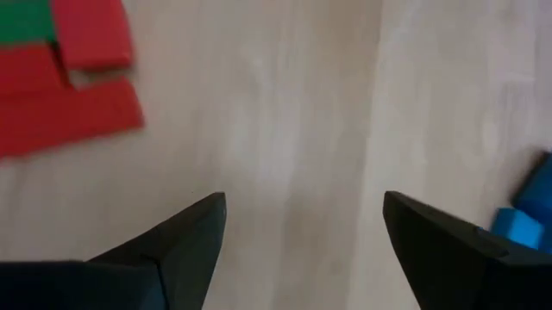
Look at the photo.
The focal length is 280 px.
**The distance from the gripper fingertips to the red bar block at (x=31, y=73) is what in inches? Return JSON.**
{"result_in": 5.6}

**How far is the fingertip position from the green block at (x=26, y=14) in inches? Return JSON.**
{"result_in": 6.3}

